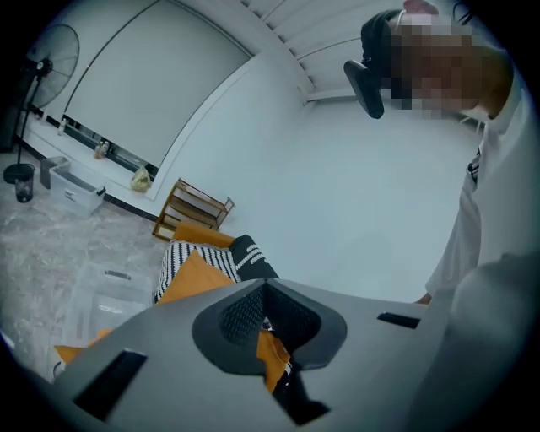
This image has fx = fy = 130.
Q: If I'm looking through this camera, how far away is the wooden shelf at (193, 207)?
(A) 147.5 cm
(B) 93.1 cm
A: A
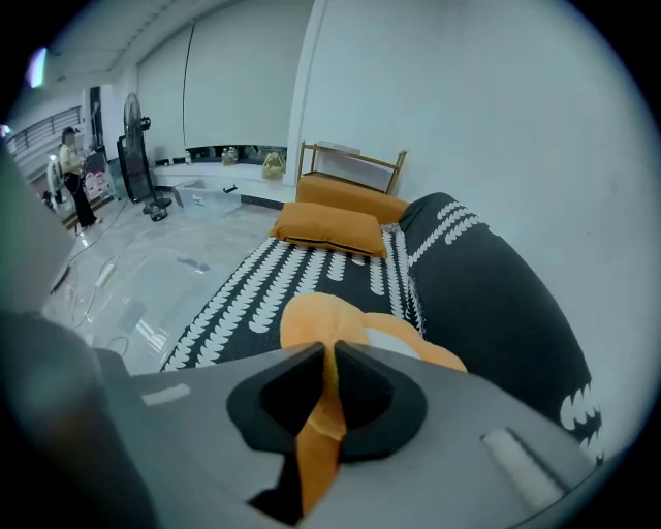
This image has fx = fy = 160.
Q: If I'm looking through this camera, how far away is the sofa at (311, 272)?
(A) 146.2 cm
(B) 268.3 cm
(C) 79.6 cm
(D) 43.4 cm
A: D
